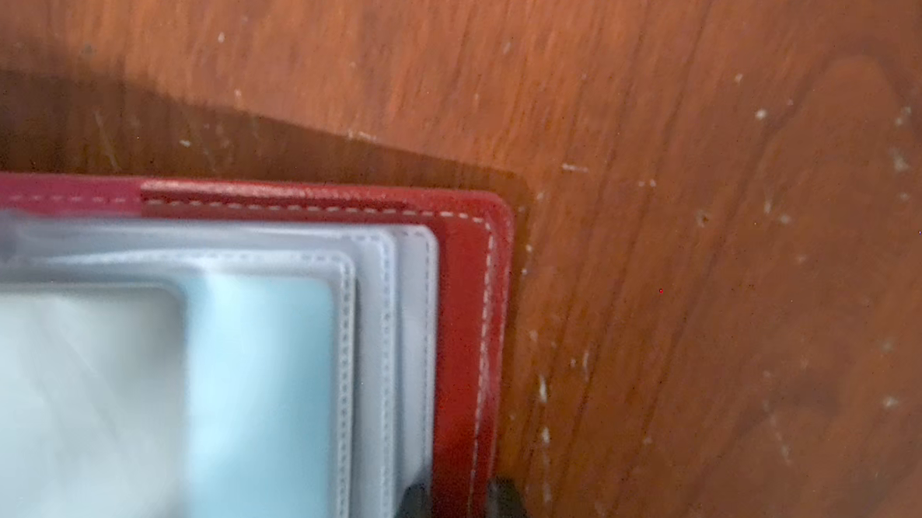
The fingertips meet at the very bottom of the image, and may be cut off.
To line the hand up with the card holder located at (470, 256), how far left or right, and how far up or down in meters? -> 0.003 to the right; 0.041 up
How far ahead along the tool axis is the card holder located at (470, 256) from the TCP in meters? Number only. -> 0.015
